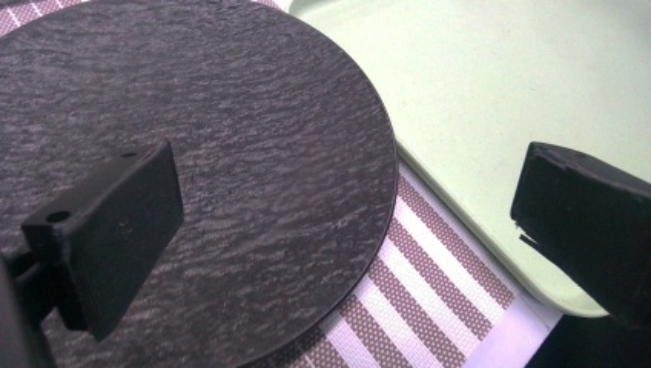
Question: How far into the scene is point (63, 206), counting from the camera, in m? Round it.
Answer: roughly 0.06 m

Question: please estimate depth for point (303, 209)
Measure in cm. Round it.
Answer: roughly 16 cm

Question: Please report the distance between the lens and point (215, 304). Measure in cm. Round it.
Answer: roughly 13 cm

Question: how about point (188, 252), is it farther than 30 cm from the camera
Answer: nope

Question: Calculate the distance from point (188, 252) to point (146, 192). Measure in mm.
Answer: roughly 83 mm

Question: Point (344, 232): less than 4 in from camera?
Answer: nope

